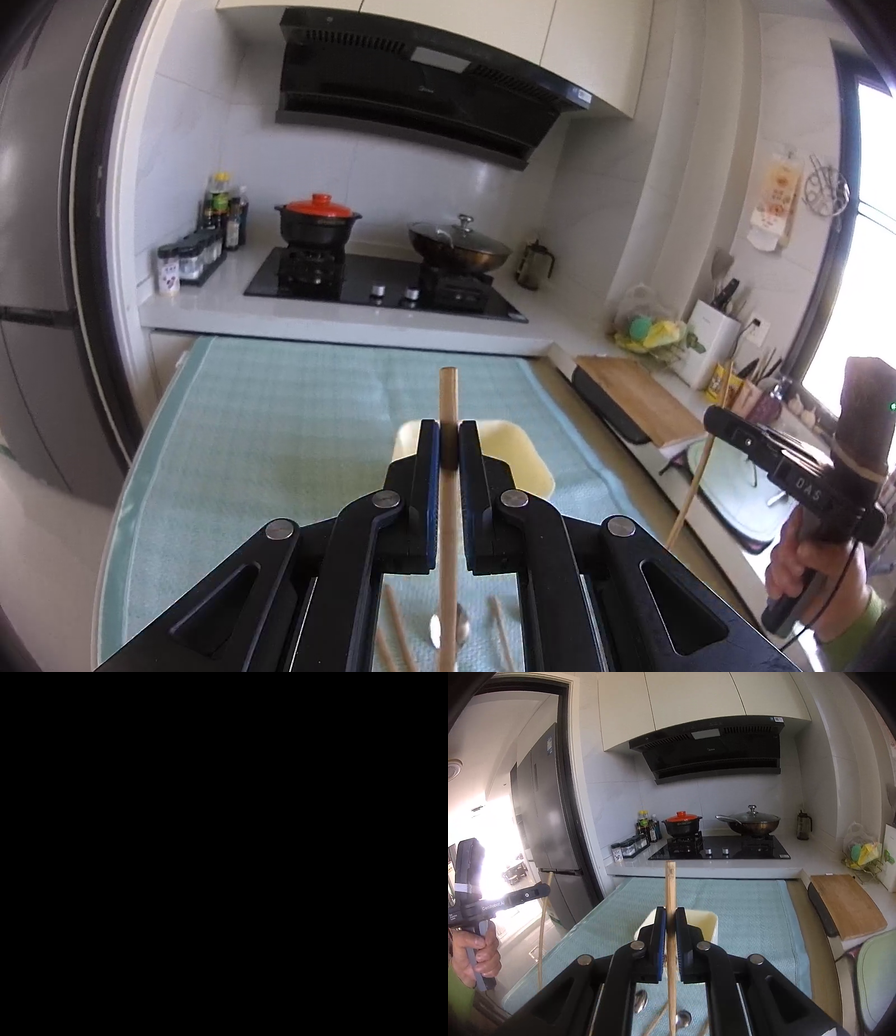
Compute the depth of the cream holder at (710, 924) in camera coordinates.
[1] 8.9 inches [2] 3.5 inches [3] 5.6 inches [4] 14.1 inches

4

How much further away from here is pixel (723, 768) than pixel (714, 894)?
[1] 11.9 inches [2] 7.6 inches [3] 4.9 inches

1

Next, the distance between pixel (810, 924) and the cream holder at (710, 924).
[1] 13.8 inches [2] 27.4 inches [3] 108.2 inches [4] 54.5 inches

1

